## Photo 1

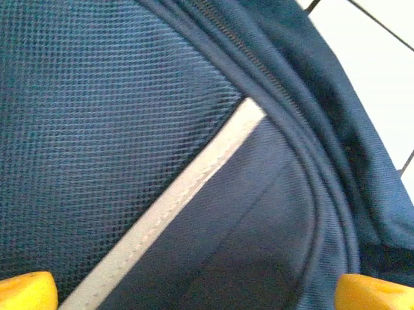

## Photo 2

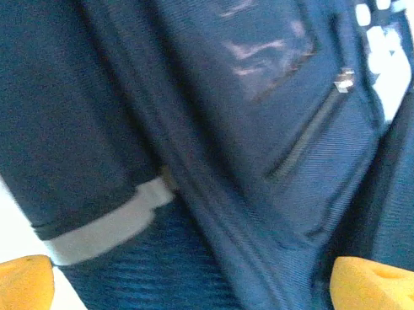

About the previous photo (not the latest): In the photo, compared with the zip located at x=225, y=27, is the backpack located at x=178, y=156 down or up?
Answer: down
